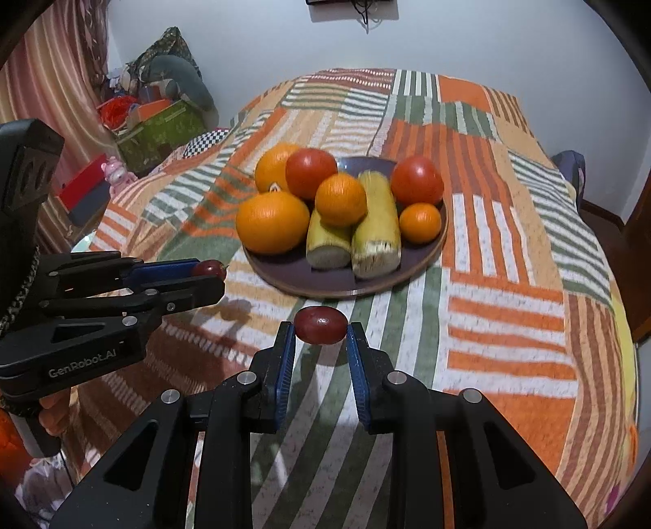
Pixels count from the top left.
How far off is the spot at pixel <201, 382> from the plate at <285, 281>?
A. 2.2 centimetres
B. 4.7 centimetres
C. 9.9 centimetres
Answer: C
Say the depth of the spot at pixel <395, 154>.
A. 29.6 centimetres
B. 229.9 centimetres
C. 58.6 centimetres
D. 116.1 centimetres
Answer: A
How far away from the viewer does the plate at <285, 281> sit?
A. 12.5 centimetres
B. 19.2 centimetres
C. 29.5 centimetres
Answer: B
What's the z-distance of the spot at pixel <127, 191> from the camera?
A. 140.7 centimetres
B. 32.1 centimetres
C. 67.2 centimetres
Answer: B
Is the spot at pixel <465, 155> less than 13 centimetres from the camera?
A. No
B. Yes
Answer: A
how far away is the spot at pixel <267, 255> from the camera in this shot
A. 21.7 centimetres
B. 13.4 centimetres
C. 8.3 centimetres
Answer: A
